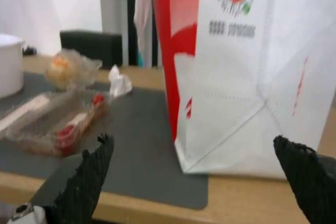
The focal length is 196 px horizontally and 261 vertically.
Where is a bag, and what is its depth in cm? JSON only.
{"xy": [263, 78], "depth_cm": 25.4}
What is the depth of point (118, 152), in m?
0.341
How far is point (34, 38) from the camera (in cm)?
89.9
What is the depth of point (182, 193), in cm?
27.9
